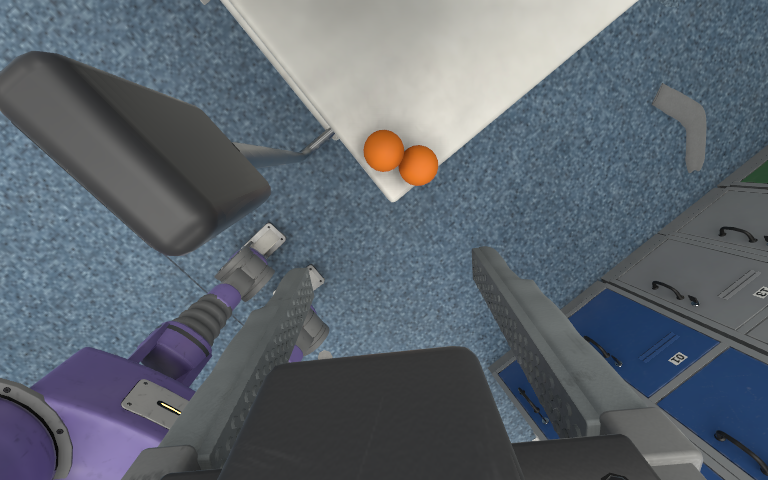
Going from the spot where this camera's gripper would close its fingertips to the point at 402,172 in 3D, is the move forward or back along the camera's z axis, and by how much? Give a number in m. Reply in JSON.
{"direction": "forward", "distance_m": 0.335}

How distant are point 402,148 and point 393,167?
3.0 centimetres

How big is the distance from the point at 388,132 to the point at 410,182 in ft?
0.26

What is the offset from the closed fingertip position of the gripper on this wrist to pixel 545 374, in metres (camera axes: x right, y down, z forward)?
(0.039, 0.019, -0.079)

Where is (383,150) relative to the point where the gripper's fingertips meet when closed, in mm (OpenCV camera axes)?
(-4, -143, 305)

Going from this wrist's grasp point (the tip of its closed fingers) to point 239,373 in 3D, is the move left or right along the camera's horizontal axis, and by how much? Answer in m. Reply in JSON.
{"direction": "left", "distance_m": 0.045}

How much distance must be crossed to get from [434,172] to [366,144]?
0.11 m

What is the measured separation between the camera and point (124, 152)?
141 mm

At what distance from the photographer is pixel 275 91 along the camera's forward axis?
1.05 metres

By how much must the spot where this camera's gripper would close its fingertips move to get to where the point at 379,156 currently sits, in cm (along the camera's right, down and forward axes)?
(-1.0, -13.6, 30.8)

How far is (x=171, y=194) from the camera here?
0.15 meters

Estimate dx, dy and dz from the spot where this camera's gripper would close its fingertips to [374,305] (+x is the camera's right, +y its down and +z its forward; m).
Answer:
(-0.040, 0.236, 1.113)

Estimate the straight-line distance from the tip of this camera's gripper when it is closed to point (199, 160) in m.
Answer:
0.12

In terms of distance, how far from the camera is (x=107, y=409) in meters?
0.34

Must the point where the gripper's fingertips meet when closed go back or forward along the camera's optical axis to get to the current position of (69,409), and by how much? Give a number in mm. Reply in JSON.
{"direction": "forward", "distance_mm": 159}

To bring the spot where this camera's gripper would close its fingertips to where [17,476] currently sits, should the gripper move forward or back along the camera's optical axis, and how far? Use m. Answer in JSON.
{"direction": "forward", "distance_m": 0.116}

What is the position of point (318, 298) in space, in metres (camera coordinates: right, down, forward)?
(-0.244, 0.218, 1.240)

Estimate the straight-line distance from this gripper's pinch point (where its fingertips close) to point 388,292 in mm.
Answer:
1124

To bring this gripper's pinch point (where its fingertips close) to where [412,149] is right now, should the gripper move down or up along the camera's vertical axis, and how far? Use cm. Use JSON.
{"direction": "up", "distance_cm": 15.1}

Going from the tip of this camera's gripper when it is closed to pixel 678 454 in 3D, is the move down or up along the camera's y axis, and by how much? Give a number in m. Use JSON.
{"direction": "down", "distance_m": 0.022}
